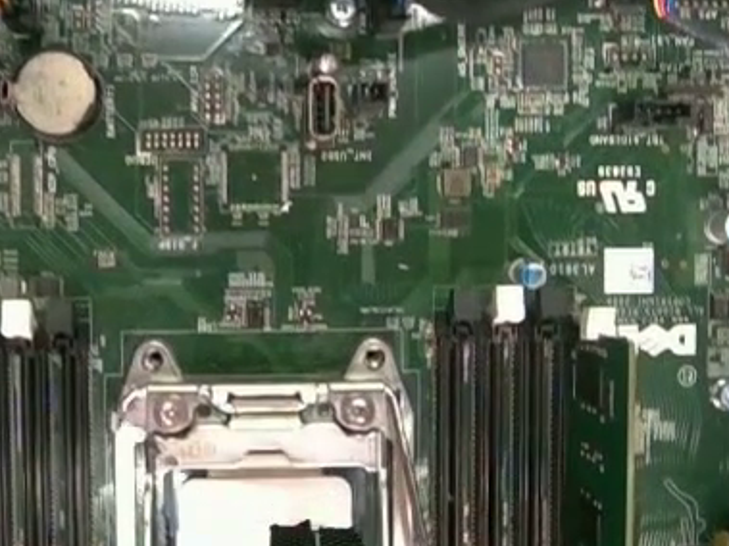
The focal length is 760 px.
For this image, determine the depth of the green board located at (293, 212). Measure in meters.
~0.20 m

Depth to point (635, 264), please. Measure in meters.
~0.21 m

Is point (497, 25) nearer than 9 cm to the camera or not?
Nope

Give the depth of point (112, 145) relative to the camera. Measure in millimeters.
~188 mm

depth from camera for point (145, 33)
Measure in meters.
~0.19 m

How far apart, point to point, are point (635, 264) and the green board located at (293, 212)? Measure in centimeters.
~9 cm

